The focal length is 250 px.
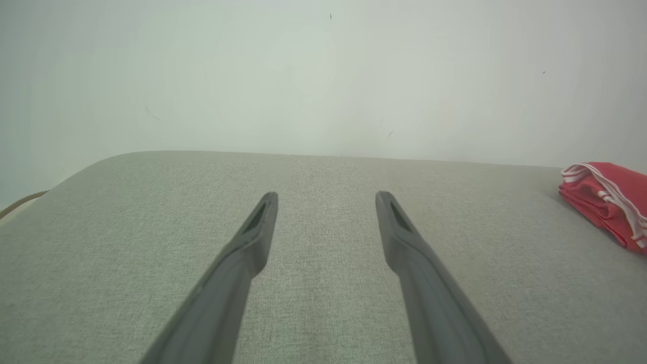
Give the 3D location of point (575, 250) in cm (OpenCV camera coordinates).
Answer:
(29.8, 8.9, 28.1)

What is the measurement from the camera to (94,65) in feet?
1.621

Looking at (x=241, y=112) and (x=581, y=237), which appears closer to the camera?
(x=581, y=237)

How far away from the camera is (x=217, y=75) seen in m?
0.534

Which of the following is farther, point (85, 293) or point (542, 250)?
point (542, 250)

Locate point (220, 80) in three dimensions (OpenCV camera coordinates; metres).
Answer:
(-0.228, -0.211, 0.539)

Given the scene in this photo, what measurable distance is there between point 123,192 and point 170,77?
32.9cm

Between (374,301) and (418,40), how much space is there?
561mm

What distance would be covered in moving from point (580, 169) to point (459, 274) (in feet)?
0.995

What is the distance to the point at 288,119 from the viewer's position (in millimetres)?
598

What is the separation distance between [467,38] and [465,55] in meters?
0.038

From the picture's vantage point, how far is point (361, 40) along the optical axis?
0.535 m

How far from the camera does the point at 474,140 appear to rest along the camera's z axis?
689mm

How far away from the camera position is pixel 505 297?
220mm

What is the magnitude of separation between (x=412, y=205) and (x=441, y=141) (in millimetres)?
432

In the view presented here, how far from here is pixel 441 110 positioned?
2.081ft

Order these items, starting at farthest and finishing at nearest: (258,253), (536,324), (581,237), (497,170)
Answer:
(497,170), (581,237), (536,324), (258,253)

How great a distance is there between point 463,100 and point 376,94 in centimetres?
23.3

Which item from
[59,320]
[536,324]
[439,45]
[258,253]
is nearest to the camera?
[258,253]

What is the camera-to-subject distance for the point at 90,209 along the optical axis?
277 millimetres

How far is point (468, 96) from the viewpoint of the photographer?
626mm

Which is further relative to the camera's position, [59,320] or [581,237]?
[581,237]

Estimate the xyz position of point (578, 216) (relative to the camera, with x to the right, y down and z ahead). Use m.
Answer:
(0.373, 0.060, 0.349)
